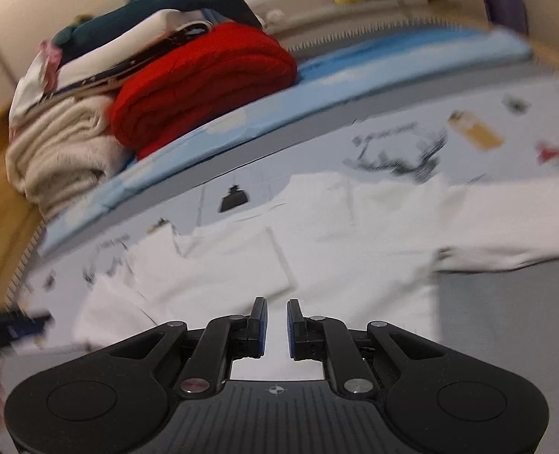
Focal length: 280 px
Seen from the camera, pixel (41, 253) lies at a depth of 0.731 meters.
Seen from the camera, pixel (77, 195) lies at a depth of 0.820 meters.
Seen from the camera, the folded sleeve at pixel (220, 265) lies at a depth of 0.387 meters.
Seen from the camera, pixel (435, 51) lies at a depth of 0.559 meters.
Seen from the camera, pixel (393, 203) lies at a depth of 0.344 meters.
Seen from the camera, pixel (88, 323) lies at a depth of 0.412 meters.
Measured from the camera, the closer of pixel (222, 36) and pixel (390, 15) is pixel (222, 36).
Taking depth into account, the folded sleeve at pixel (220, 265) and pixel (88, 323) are 0.307 meters apart.
